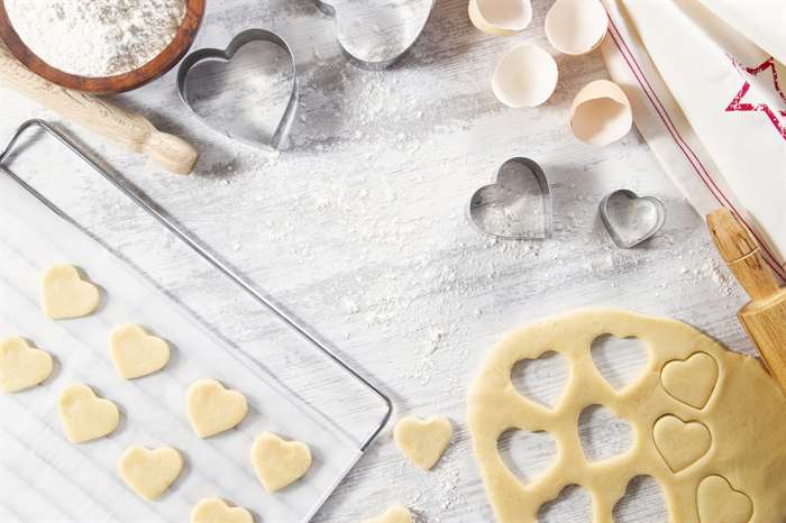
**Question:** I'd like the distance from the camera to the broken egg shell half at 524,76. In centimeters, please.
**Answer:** 80.5 cm

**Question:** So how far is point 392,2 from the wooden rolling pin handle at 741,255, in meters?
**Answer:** 0.287 m

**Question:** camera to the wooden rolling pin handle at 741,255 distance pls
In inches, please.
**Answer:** 30.5 in

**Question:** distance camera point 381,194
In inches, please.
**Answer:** 31.8 in

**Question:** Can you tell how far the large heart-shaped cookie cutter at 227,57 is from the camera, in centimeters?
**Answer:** 80.0 cm

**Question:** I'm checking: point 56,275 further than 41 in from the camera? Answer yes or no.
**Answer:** no

